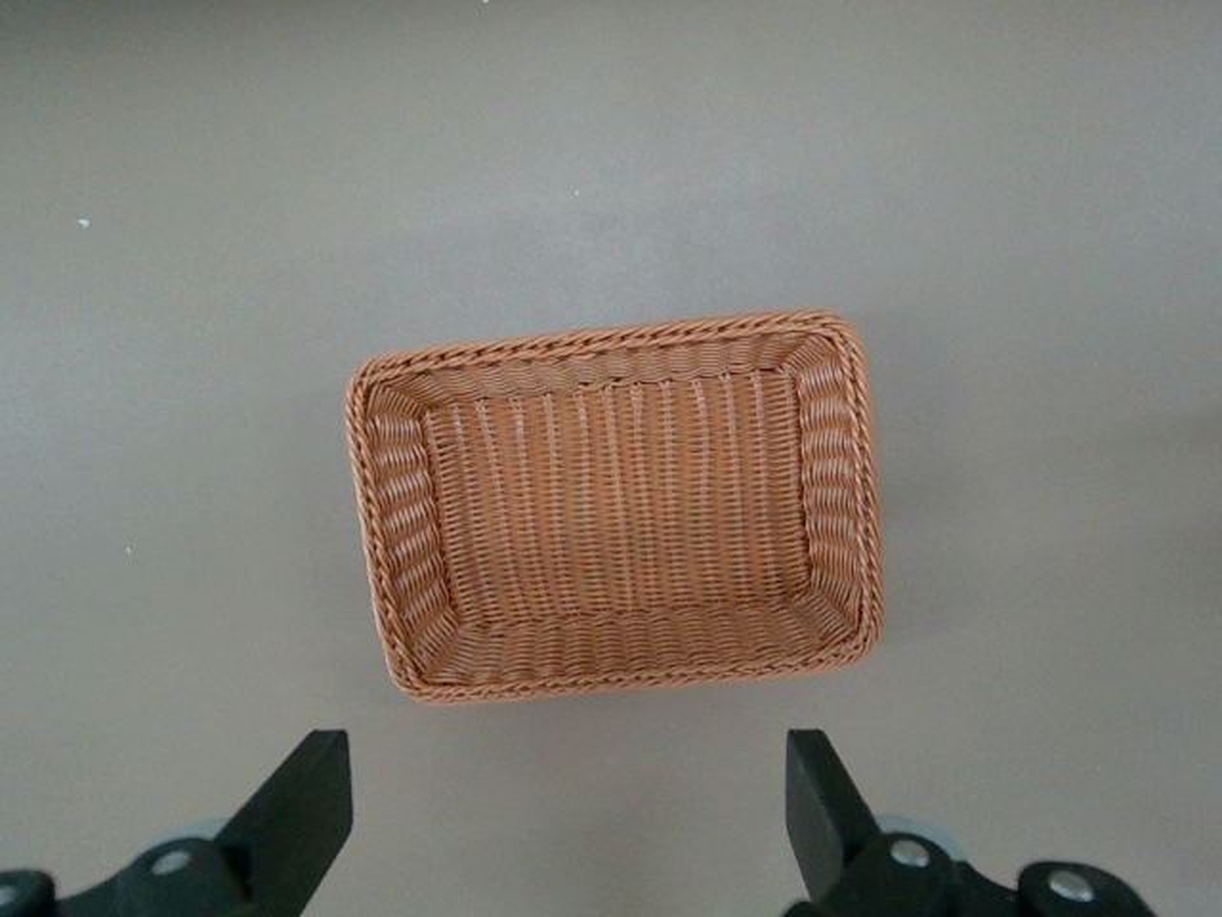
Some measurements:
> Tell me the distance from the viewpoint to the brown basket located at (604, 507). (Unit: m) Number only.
0.55
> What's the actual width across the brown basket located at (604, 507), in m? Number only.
0.24
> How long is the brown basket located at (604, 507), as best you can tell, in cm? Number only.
34
